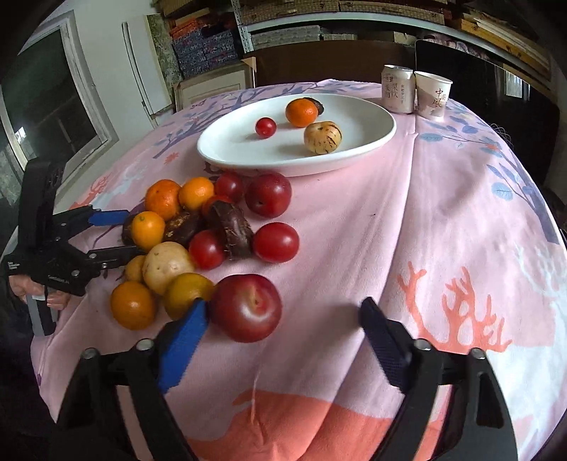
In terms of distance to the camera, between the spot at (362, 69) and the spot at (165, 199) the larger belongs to the spot at (362, 69).
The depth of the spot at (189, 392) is 10.0 cm.
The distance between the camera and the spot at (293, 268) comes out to 14.9 cm.
